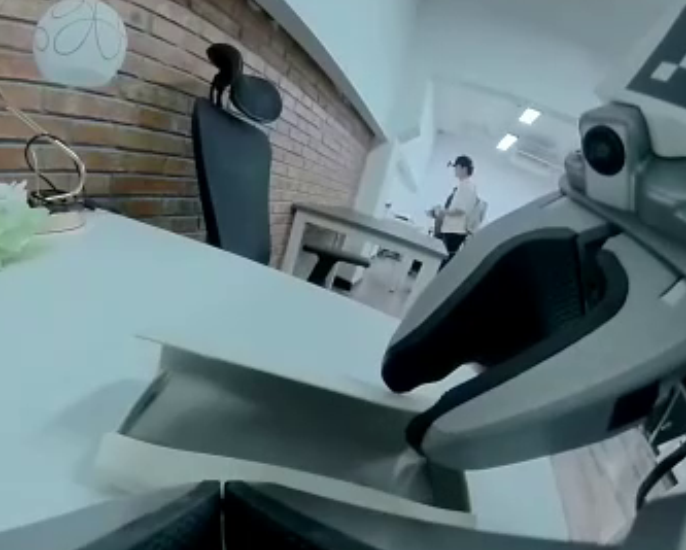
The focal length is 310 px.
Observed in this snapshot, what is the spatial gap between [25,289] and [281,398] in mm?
231

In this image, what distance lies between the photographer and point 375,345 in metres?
0.299

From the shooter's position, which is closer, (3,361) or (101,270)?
(3,361)

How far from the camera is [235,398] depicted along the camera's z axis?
0.509ft

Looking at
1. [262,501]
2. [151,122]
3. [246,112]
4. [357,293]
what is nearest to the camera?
[262,501]

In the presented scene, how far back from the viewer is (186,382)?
0.493 feet

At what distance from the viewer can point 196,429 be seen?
12.7cm

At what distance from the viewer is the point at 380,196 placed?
9.641 feet

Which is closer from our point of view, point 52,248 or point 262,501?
point 262,501

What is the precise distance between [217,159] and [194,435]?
67.9 centimetres

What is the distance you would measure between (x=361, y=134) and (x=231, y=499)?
8.807ft

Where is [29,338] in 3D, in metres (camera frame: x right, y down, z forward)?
(-0.190, 0.033, 0.124)

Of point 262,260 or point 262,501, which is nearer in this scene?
point 262,501

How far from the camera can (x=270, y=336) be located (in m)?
0.242

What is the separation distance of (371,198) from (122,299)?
9.399 ft

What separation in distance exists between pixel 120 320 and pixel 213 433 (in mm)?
123

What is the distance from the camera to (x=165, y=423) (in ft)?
0.397

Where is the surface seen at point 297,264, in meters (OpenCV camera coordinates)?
(-0.255, -0.063, 1.816)

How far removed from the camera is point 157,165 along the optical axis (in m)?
0.734

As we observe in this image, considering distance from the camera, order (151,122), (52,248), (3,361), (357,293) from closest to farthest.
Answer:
(3,361), (52,248), (151,122), (357,293)

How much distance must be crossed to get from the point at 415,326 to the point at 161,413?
0.417 ft

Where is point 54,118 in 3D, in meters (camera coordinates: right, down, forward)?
(-0.527, -0.354, 0.423)

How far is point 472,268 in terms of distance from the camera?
0.146m
